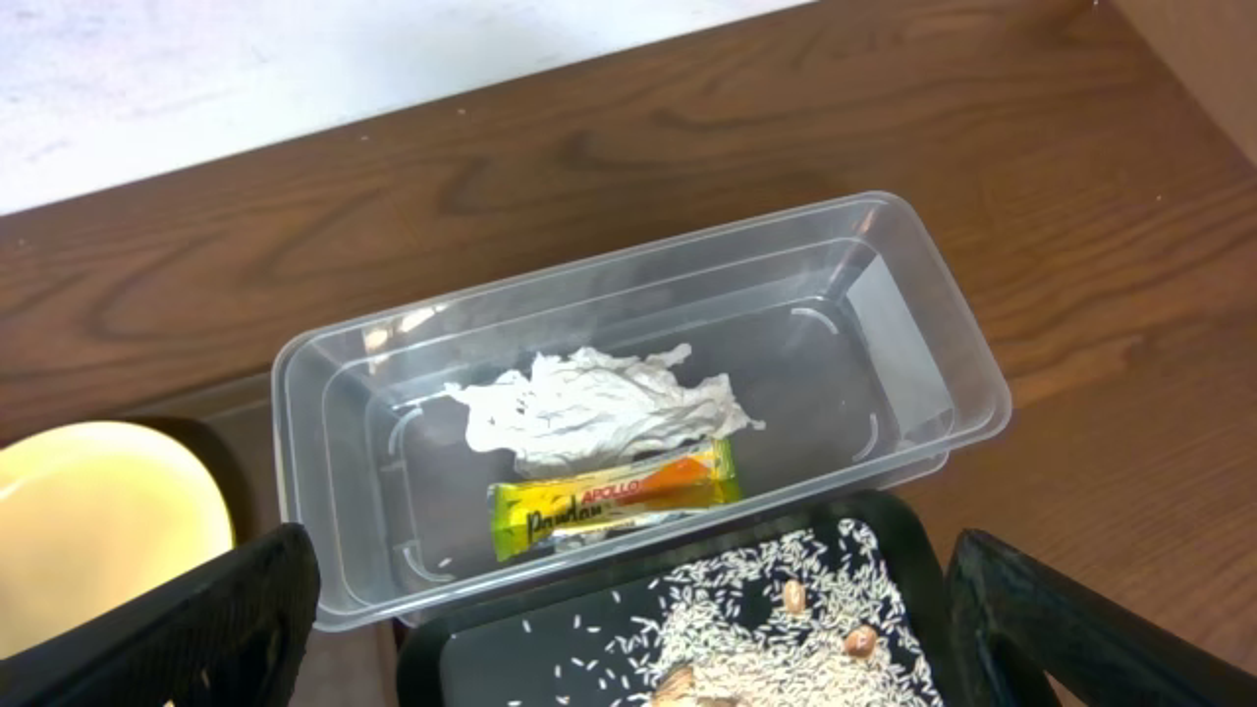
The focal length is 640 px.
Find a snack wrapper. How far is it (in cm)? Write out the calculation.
Location: (678, 482)
Edge pixels: (491, 524), (733, 465)
Apparent size = √((733 − 491)² + (524 − 465)²) = 249 px
Real size ≈ 13.4 cm
Depth = focal length × real size ÷ apparent size = 640 × 13.4 ÷ 249 = 34.4 cm
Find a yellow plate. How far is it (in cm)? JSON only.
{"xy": [114, 521], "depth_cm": 35.9}
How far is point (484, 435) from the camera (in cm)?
36.7
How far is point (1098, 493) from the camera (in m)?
0.37
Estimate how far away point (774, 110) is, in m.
0.47
